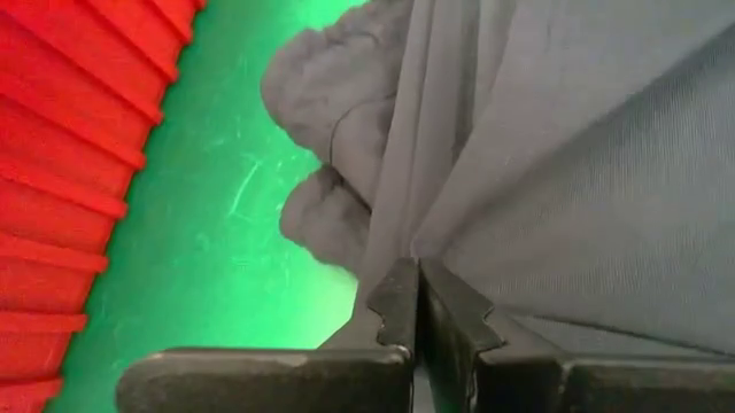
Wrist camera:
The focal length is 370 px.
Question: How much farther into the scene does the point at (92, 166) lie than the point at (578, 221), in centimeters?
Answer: About 7.6 cm.

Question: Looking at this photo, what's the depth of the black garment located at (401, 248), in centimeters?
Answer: About 12.6 cm.

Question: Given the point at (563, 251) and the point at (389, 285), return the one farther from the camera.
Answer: The point at (563, 251).

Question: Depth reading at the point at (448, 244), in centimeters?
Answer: About 12.5 cm.

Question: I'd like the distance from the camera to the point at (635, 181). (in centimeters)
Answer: About 11.9 cm.

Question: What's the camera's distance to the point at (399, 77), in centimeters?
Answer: About 15.0 cm.

